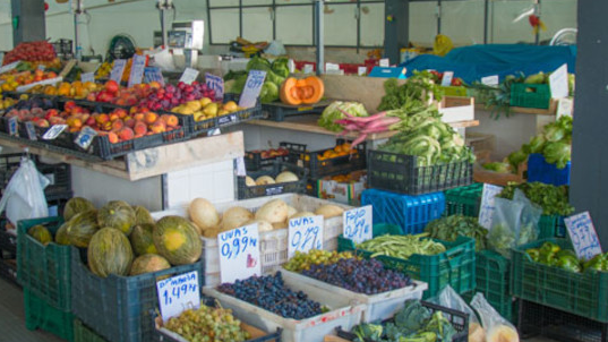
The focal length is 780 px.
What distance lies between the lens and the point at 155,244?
13.5ft

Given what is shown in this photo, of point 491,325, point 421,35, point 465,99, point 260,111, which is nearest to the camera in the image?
point 491,325

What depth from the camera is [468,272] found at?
15.3ft

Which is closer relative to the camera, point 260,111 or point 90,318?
point 90,318

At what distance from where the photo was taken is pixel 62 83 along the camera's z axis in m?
8.03

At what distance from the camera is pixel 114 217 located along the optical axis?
447 cm

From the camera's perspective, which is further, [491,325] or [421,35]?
[421,35]

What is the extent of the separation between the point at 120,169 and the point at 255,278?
1340mm

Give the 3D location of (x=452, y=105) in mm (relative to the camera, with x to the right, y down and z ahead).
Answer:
(1333, -583, 7081)

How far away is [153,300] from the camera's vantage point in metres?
3.89

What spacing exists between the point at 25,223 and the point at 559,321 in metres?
3.41

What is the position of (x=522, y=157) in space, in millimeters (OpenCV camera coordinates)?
(2044, -120, 7355)

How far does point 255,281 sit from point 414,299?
85 centimetres

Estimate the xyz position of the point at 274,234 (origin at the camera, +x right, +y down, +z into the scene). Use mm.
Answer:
(-164, 357, 4351)

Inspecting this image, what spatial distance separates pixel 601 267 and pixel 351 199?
2045 millimetres

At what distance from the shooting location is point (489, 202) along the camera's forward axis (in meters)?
5.15

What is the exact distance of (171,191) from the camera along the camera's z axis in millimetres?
5068

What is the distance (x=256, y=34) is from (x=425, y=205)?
51.4 feet

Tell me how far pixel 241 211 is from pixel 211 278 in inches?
25.0

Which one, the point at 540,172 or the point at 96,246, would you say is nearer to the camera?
the point at 96,246

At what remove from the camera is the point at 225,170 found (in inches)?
212

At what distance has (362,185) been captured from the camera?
19.5 feet

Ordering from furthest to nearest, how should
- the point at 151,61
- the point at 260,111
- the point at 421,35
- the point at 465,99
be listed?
the point at 421,35 → the point at 151,61 → the point at 465,99 → the point at 260,111
